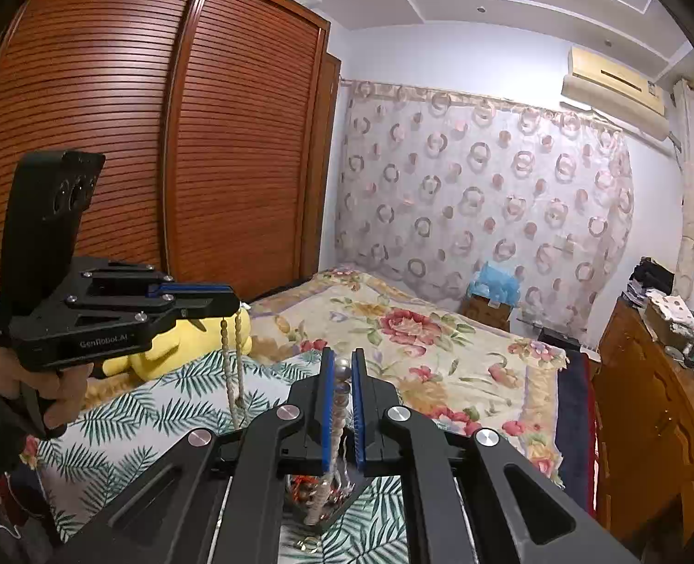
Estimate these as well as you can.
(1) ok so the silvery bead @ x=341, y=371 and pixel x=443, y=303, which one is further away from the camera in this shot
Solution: pixel x=443, y=303
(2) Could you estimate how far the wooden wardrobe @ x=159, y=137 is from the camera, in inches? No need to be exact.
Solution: approx. 27in
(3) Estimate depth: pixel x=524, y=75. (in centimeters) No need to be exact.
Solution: approx. 130cm
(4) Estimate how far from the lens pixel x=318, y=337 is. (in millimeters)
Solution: approx. 1065mm
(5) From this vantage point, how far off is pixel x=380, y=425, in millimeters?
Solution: approx. 76mm
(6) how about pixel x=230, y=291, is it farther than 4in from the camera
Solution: yes
